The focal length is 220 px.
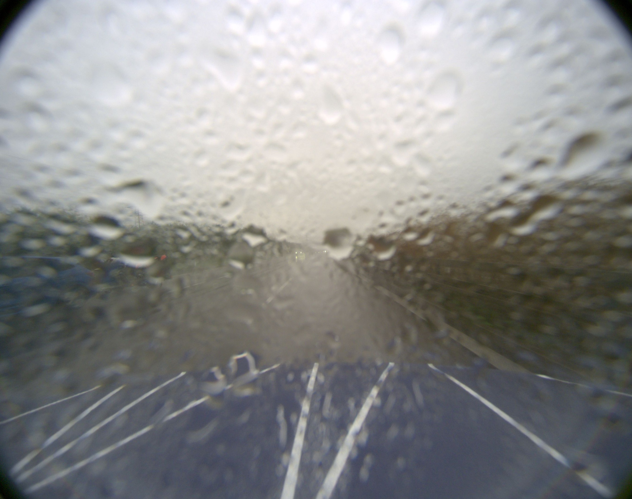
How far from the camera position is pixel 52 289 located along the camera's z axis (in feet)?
18.6

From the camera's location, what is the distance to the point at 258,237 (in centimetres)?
6875

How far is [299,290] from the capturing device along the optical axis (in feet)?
23.5

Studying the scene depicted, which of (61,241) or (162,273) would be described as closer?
(162,273)

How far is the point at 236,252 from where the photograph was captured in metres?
47.6

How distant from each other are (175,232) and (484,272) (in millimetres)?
35455

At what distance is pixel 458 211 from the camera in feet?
19.7

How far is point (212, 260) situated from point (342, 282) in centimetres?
2959

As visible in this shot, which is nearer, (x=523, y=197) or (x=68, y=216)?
(x=523, y=197)

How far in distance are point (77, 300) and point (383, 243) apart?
12504 millimetres

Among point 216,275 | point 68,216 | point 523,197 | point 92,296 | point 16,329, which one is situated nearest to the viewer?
point 523,197

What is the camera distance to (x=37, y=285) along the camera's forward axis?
5.43 m

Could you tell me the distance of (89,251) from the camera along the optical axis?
712 inches

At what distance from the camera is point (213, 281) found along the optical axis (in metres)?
12.5

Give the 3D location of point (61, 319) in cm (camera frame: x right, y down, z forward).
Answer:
(-659, 175, 573)

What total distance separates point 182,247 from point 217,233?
36.3ft

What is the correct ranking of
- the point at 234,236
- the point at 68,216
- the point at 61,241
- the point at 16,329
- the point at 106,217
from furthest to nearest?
the point at 234,236
the point at 106,217
the point at 68,216
the point at 61,241
the point at 16,329

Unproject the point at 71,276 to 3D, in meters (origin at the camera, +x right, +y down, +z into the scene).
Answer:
(-6.91, 0.70, 6.24)

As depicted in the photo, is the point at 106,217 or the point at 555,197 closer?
the point at 555,197

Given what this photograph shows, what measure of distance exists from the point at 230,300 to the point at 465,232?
734cm

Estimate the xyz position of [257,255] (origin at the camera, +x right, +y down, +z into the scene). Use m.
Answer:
(-15.45, 0.92, 57.64)

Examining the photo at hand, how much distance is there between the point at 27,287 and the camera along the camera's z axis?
5.22 metres

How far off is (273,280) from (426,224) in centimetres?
813
